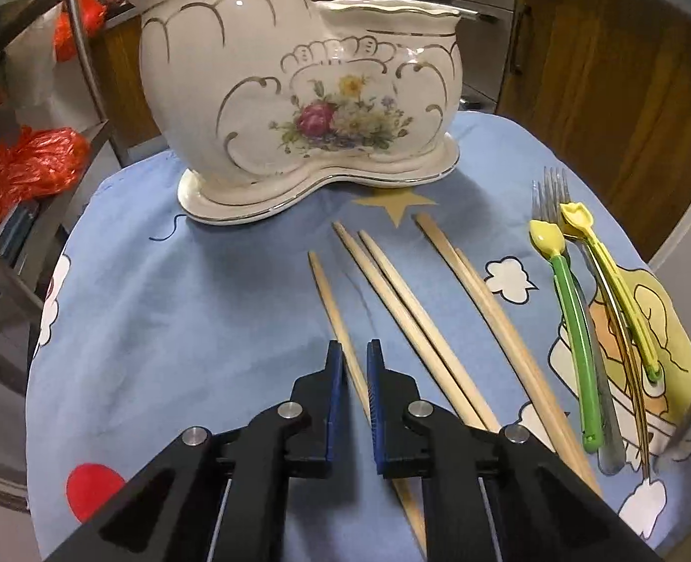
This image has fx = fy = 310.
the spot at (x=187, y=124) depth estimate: 0.109 meters.
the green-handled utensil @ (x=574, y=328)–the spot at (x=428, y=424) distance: 0.108 meters.
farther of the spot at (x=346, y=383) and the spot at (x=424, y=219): The spot at (x=424, y=219).
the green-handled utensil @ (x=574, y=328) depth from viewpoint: 0.123 meters.
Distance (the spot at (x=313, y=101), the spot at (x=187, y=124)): 0.057 meters.
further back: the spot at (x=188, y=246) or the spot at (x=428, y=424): The spot at (x=188, y=246).
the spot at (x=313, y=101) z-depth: 0.121 meters.
